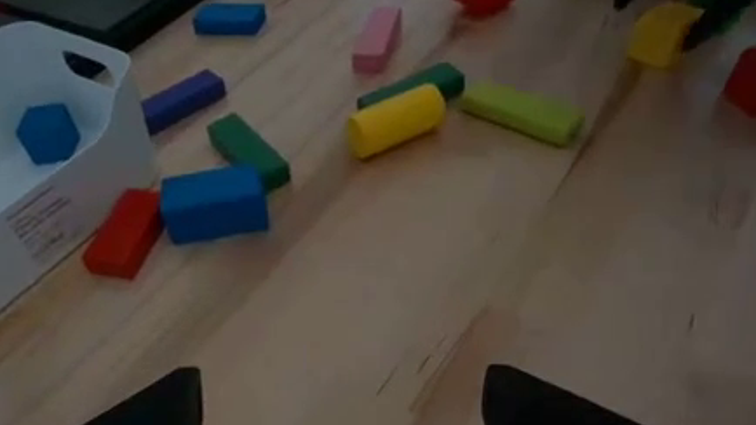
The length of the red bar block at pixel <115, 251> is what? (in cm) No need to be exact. 6
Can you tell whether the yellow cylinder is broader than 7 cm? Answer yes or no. no
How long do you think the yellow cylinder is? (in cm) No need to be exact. 7
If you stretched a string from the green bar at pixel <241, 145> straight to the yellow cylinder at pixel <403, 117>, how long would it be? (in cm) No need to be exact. 11
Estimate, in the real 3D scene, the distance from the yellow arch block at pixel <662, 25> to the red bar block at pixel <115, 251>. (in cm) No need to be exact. 39
